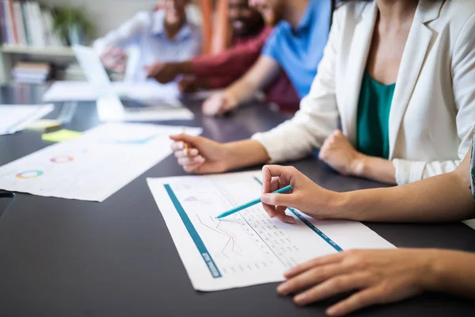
the document with graph at (245, 231) range from camera (meters)	0.800
the teal pen at (252, 203) range from camera (meters)	0.834
the sticky note at (61, 135) range from camera (meters)	1.187
the laptop at (109, 89) range from camera (meters)	1.748
the point at (339, 27) range from camera (meters)	1.101
